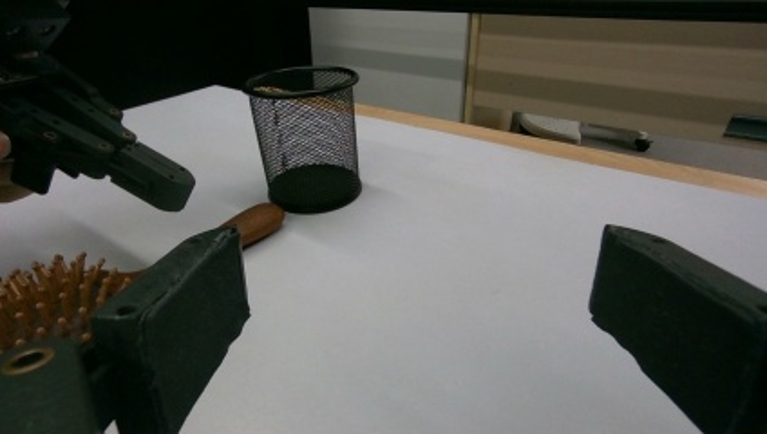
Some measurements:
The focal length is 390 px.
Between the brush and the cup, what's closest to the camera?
The brush.
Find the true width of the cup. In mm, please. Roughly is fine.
74 mm.
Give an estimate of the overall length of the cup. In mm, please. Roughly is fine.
128 mm.
